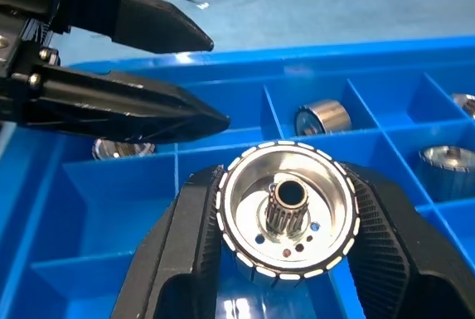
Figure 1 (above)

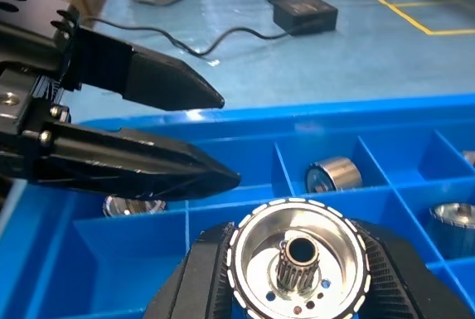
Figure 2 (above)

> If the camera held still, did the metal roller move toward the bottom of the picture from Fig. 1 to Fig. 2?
yes
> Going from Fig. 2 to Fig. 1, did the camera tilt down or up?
down
